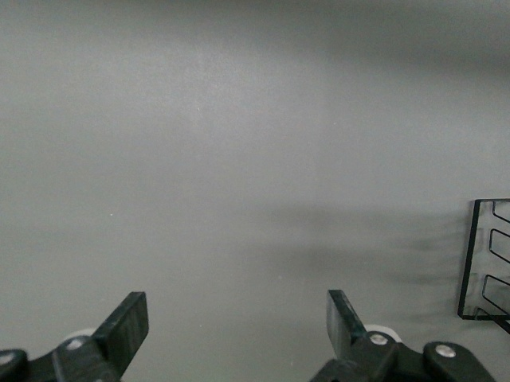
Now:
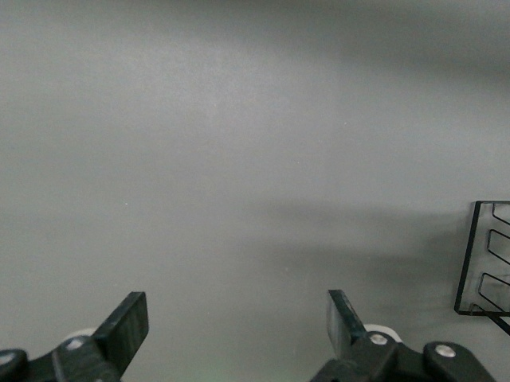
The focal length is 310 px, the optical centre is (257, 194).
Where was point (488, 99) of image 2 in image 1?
[482, 94]
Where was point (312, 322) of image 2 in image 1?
[309, 332]
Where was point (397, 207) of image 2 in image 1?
[392, 209]
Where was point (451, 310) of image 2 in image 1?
[455, 315]
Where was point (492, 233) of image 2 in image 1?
[494, 233]
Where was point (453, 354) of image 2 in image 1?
on the gripper
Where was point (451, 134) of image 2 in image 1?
[445, 130]
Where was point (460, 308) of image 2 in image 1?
[465, 312]
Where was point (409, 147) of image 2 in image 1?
[402, 146]
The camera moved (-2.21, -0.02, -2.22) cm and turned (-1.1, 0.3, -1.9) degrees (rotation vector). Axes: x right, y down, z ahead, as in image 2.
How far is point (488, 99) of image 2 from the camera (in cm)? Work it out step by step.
In image 1: (482, 94)
Lens distortion: small
Corrected for the turn = (482, 94) rotated by (1.1, -0.3, 1.9) degrees = (484, 95)
Disparity in x = 484 - 488 = -4 px, too small to triangulate
Estimated depth ≈ 52.0 cm
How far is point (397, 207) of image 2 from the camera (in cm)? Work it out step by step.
In image 1: (392, 209)
Lens distortion: small
Corrected for the turn = (392, 209) rotated by (1.1, -0.3, 1.9) degrees = (389, 207)
Disparity in x = 389 - 397 = -8 px, too small to triangulate
Estimated depth ≈ 56.5 cm
